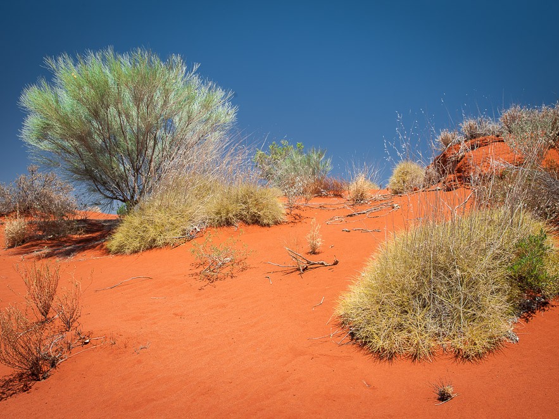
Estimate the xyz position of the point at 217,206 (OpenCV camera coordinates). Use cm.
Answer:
(-168, -9, 973)

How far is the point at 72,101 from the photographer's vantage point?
10186 millimetres

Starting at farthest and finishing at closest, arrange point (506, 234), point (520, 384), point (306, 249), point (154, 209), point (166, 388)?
point (154, 209)
point (306, 249)
point (506, 234)
point (166, 388)
point (520, 384)

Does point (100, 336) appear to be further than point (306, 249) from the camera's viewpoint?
No

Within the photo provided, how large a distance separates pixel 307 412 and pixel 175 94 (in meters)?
9.99

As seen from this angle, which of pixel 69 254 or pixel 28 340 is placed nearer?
pixel 28 340

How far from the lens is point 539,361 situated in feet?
9.08

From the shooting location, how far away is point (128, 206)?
10792mm

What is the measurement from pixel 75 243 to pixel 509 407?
11.7m

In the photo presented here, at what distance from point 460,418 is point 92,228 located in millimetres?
13185

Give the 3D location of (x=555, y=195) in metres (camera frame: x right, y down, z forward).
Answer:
(4.27, -0.21, 5.69)

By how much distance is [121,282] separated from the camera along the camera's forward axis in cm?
658

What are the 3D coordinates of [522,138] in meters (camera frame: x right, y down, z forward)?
(3.74, -1.09, 5.65)

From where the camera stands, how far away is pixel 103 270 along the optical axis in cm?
770

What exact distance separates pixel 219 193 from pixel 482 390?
8218 mm

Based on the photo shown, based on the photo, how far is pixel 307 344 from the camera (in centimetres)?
361

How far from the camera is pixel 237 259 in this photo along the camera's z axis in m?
6.97

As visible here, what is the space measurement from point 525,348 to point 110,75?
10574 millimetres

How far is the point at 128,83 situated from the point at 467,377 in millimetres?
9846

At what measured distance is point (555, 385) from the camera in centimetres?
250

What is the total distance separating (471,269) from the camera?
130 inches

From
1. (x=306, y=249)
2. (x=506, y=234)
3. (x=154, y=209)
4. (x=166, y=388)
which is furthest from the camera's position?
(x=154, y=209)

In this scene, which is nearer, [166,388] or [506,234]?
[166,388]
